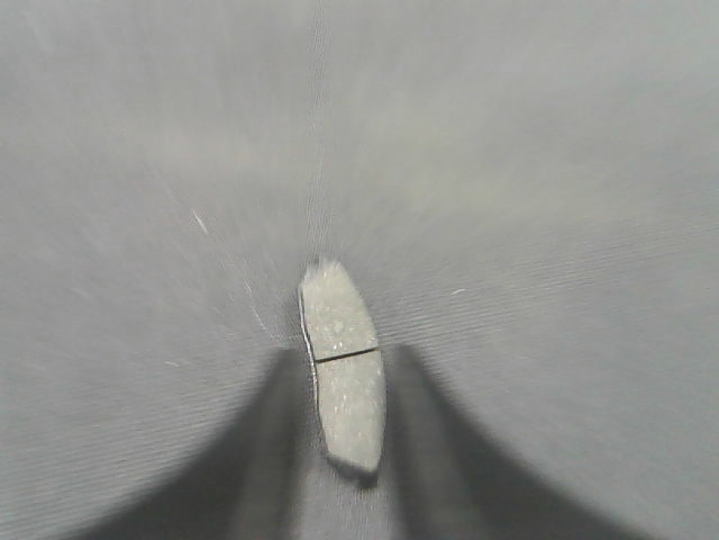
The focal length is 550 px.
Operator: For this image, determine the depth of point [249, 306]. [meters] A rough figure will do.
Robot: Around 0.31 meters.
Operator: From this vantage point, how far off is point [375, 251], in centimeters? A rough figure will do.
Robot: Somewhere near 33 centimeters.
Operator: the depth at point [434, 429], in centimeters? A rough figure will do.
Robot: Looks like 8 centimeters.
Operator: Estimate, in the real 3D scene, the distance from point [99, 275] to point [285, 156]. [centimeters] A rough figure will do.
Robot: The distance is about 13 centimeters.
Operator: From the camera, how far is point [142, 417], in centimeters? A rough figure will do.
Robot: Somewhere near 28 centimeters.
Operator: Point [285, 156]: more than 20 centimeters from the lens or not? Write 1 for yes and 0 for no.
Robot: 1
